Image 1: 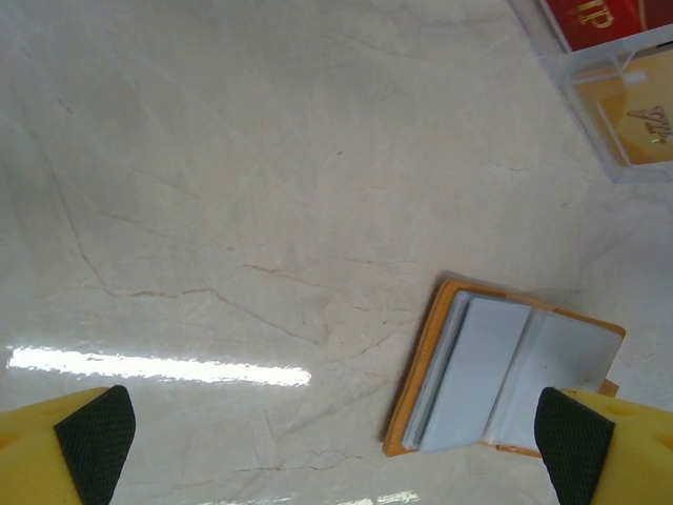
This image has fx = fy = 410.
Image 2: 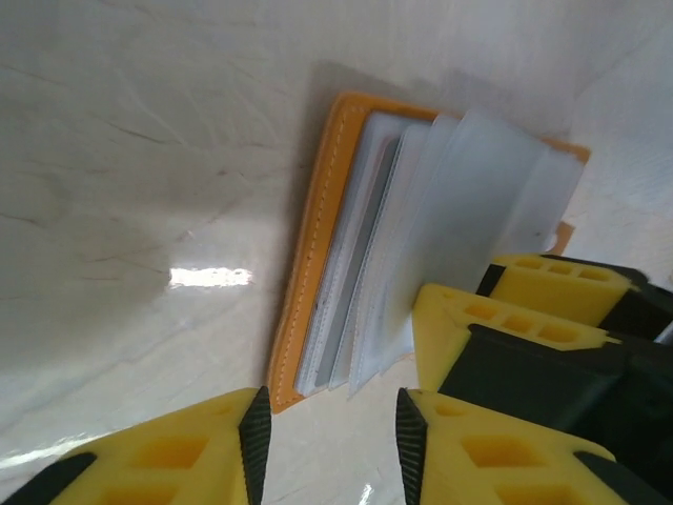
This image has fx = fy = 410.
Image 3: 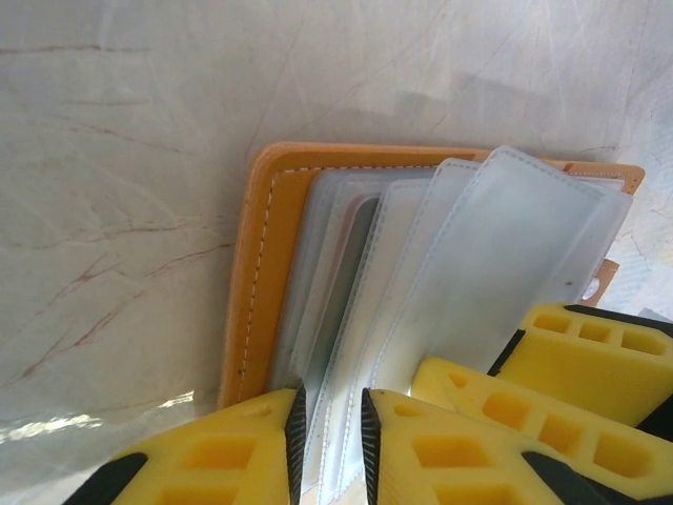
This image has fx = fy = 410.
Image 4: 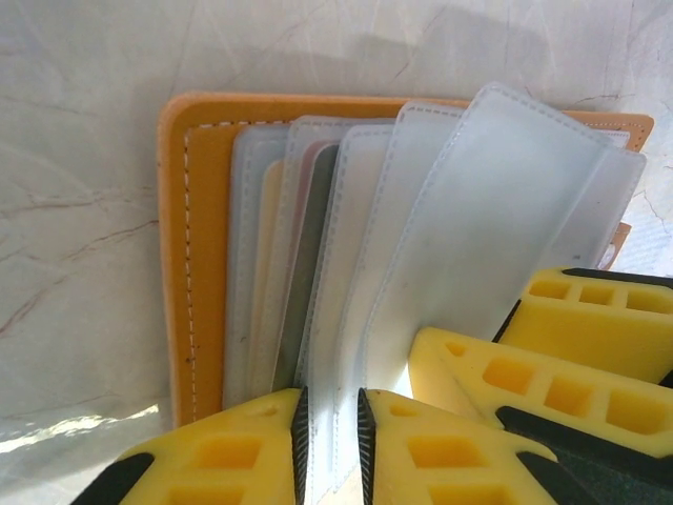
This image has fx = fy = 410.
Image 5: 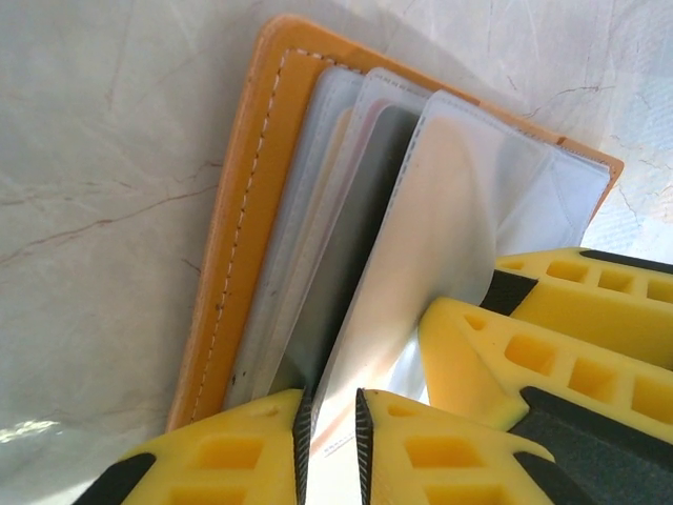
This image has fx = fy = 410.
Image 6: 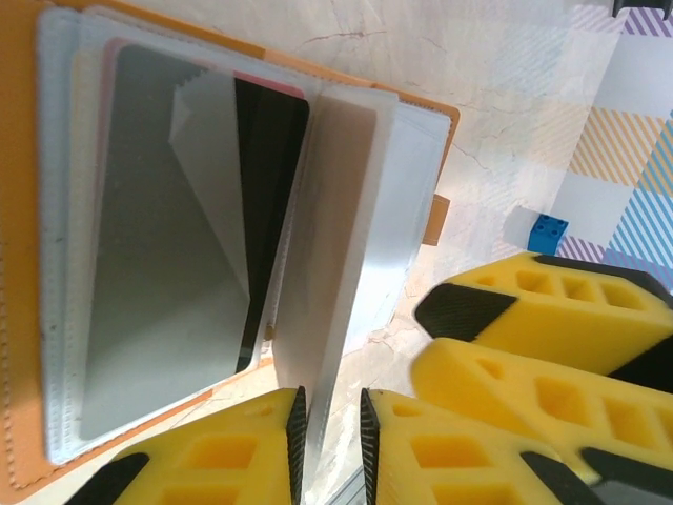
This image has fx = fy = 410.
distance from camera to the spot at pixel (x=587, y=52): 37.0cm.
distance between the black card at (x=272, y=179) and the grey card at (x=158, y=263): 3.6cm.
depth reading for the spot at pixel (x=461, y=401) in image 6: 9.0cm.
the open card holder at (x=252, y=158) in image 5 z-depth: 6.2cm.
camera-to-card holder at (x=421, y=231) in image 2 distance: 13.6cm.
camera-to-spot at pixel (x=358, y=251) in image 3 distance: 8.0cm.
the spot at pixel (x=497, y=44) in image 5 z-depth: 9.4cm.
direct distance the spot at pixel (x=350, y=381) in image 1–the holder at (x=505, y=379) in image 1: 11.3cm.
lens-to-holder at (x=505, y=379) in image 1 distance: 26.0cm.
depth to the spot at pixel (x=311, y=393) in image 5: 9.9cm.
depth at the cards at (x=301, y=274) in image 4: 7.5cm.
